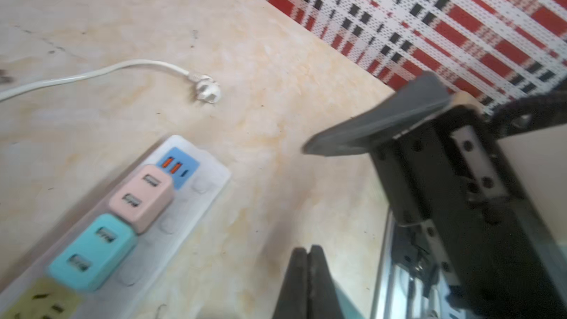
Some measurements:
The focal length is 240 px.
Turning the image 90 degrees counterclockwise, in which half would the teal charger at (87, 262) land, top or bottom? Bottom
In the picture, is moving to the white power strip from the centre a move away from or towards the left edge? Towards
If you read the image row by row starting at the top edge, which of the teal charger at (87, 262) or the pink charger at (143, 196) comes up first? The pink charger
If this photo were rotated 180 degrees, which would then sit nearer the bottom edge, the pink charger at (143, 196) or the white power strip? The pink charger
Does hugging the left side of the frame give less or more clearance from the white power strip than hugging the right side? Less
